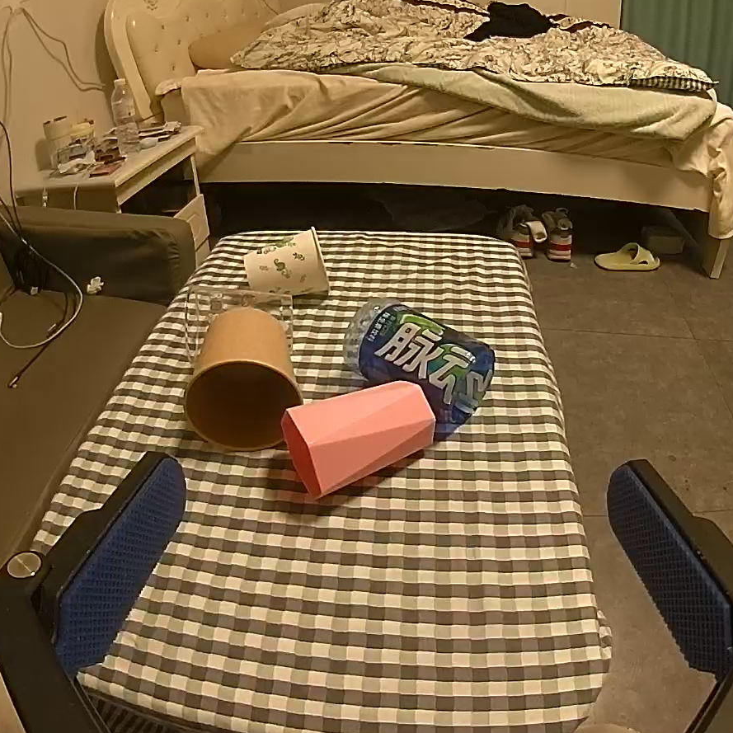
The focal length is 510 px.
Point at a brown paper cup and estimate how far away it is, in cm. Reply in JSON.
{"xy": [243, 390], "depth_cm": 40.7}
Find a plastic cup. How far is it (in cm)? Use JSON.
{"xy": [360, 435], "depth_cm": 32.4}
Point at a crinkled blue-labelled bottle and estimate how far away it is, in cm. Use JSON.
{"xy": [425, 365], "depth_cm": 37.3}
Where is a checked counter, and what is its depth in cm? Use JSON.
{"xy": [334, 592], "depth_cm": 28.0}
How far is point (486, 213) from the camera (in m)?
1.794
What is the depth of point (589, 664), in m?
0.232
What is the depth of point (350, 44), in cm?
148.9
